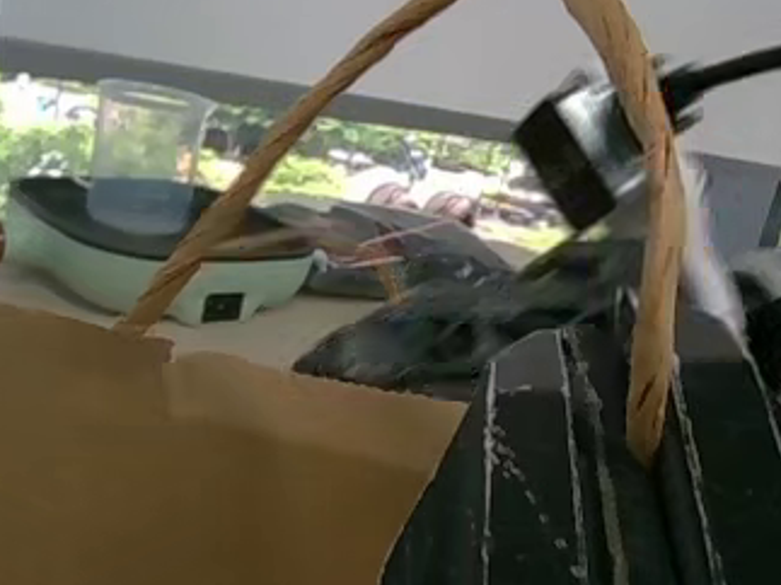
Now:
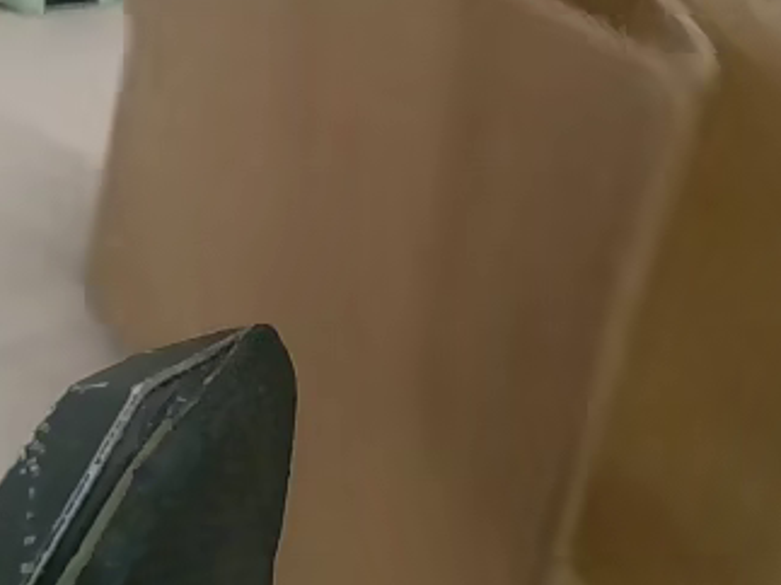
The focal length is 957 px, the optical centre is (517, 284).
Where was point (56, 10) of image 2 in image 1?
[209, 324]
